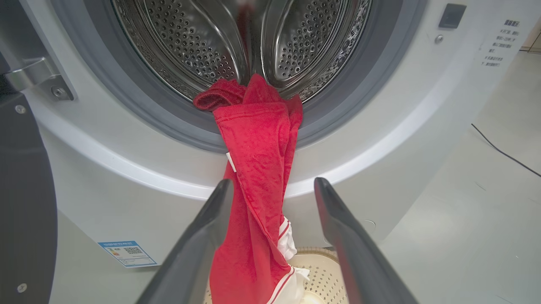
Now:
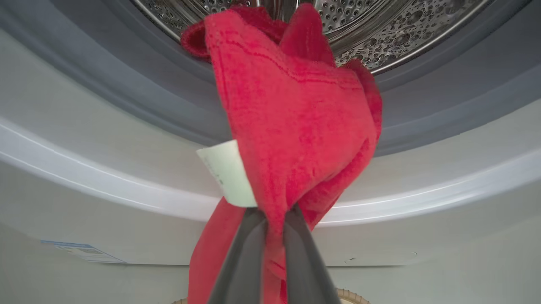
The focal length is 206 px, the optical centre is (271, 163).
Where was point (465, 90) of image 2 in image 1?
[345, 105]
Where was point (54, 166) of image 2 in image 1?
[144, 172]
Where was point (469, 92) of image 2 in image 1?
[347, 105]
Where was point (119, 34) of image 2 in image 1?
[178, 103]
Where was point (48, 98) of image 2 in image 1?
[150, 135]
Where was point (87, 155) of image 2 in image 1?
[162, 165]
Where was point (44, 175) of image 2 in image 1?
[139, 177]
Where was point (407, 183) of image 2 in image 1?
[344, 162]
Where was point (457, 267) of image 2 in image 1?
[441, 244]
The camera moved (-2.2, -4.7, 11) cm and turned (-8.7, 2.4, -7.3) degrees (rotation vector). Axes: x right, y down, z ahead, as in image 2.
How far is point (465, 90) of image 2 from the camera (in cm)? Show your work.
Match in image 1: (345, 105)
Lens distortion: too large to triangulate
Depth by eye ≈ 10.4 cm
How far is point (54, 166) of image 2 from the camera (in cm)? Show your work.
Match in image 1: (144, 172)
Lens distortion: too large to triangulate
Depth by eye ≈ 12.6 cm
